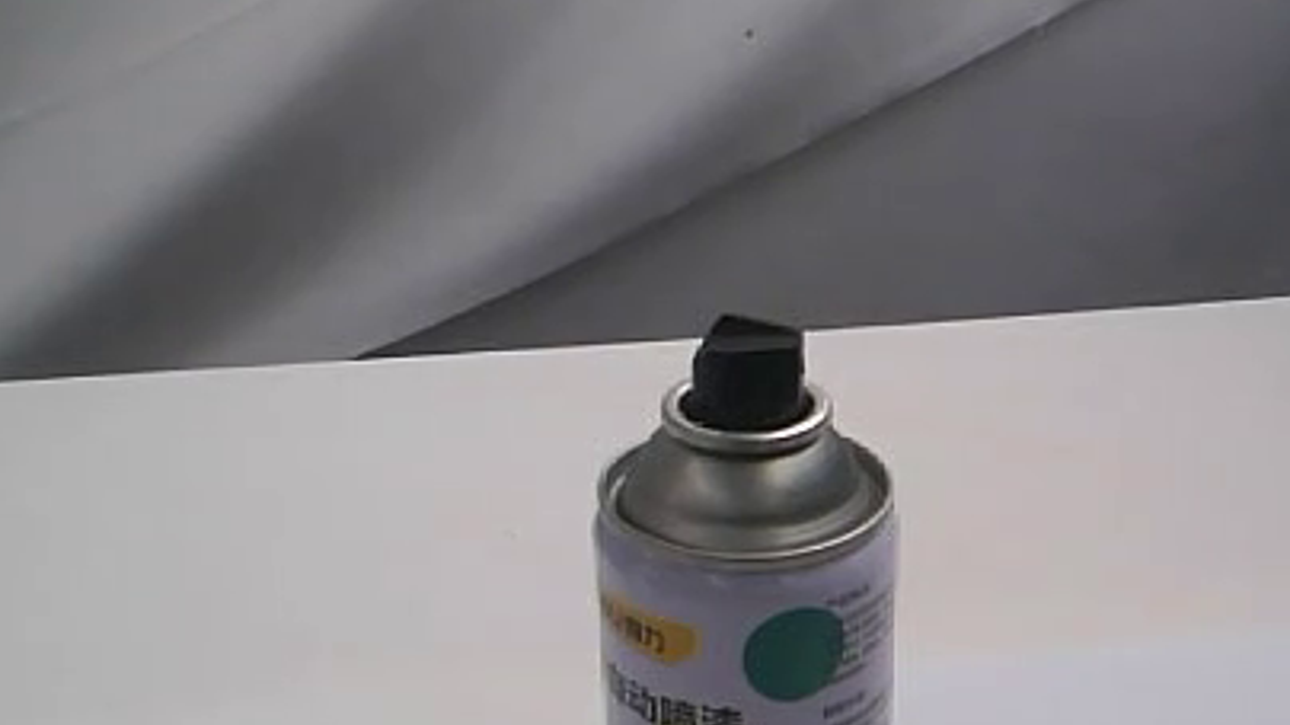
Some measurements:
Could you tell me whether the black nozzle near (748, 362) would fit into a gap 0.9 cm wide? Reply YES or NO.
NO.
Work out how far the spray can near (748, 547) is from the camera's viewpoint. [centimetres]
28.1
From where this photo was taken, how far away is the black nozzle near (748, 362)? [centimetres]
28.2
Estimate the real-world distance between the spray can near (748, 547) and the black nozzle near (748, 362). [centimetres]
3.3
